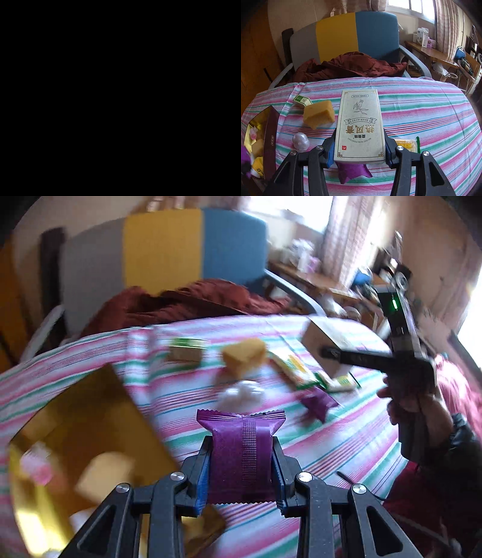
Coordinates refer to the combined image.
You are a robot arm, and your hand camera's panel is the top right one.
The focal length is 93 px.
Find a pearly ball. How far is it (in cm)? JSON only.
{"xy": [300, 142], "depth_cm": 17.5}
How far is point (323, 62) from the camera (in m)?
0.468
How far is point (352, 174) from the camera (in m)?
0.136
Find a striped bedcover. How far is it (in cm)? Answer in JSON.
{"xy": [429, 114], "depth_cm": 22.8}
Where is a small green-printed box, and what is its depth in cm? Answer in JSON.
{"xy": [302, 100], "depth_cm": 26.4}
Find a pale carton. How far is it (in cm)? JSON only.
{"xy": [360, 125], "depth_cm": 9.9}
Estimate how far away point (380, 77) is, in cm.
35.8
